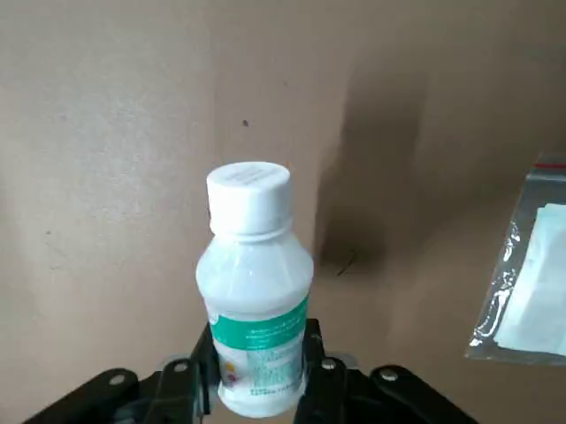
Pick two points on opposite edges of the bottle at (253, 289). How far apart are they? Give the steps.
Real size ≈ 3.8 cm
Edge pixels: (198, 285), (307, 293)
Apparent size = √((307 - 198)² + (293 - 285)²) = 109 px
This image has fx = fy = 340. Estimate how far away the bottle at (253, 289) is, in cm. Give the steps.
Distance = focal length × real size / apparent size = 340 × 3.8 / 109 = 11.9 cm
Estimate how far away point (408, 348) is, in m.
0.219
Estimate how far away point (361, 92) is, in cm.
15.8
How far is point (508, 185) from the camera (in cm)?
16.6
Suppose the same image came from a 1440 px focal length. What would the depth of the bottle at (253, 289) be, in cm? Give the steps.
Distance = focal length × real size / apparent size = 1440 × 3.8 / 109 = 50.2 cm
